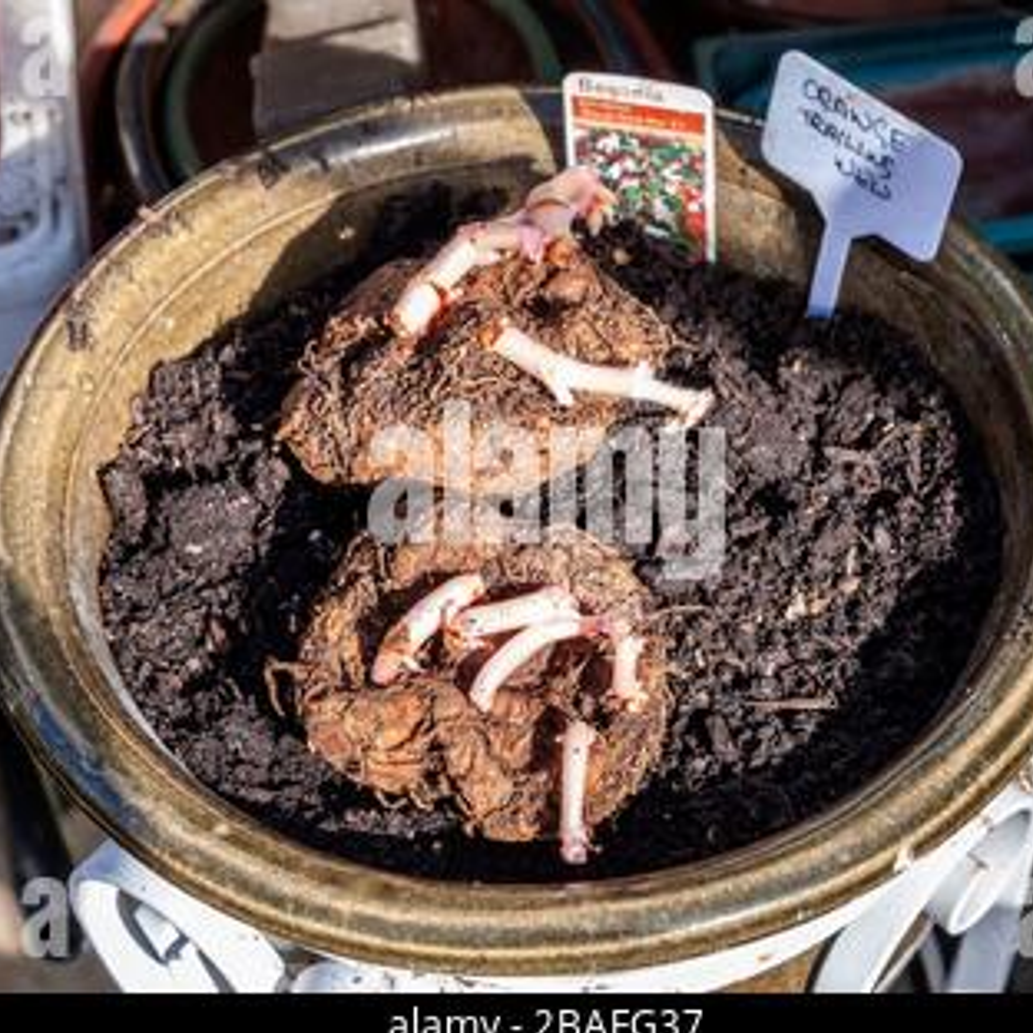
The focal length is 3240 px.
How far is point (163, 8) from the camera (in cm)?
148.3
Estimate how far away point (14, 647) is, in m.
1.118
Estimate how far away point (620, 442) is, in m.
1.212
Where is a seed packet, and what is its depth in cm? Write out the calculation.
Pixel: (647, 150)
Endpoints: (587, 74), (716, 246)
Size in pixels = sqrt((716 - 587)^2 + (246 - 74)^2) = 215 px
True size: about 8.2 cm
Distance = focal length * true size / size in pixels = 3240 * 8.2 / 215 = 123.6 cm
